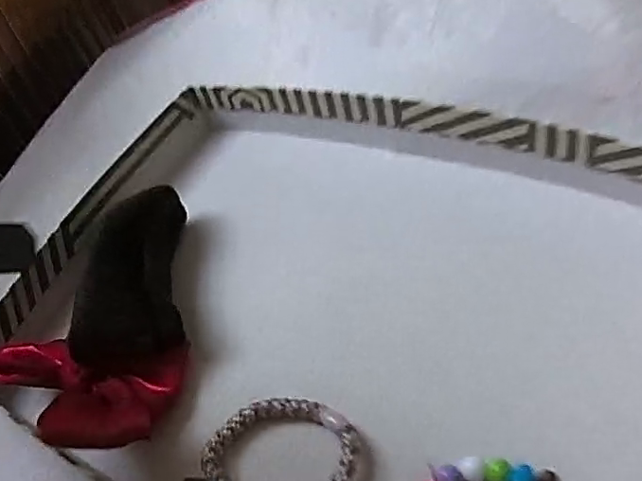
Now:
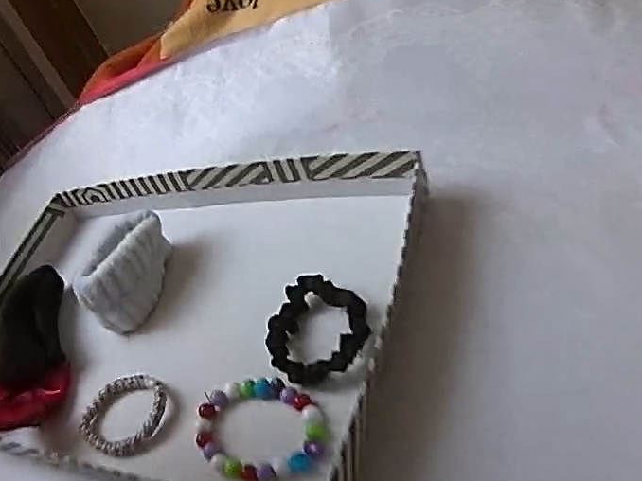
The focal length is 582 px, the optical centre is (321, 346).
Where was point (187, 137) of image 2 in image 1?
[392, 55]
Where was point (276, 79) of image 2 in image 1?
[527, 13]
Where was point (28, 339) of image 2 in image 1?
[128, 297]
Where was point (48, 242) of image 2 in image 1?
[167, 152]
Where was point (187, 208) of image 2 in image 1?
[385, 151]
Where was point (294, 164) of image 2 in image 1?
[575, 139]
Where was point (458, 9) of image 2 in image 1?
out of view
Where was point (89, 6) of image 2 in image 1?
out of view
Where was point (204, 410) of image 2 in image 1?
out of view
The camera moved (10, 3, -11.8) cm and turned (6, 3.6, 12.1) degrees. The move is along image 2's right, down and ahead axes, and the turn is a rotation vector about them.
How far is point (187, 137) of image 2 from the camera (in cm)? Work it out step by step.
Same point in image 1: (392, 55)
Lens distortion: too large to triangulate
Estimated depth ≈ 45.7 cm
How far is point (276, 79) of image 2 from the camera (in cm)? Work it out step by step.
Same point in image 1: (527, 13)
Lens distortion: too large to triangulate
Estimated depth ≈ 43.6 cm
